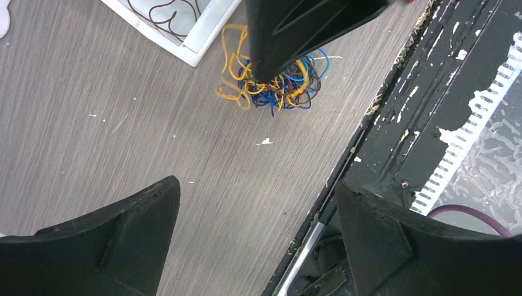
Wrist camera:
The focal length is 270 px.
sideways move needed to align with the white bin near (x=173, y=38), in cm? Format: JSON Count right as positive. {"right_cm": -9.8}
In the direction the fingers point, how far is the white bin near (x=173, y=38) ahead of the jaws, in cm? Format: JSON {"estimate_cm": 21.1}
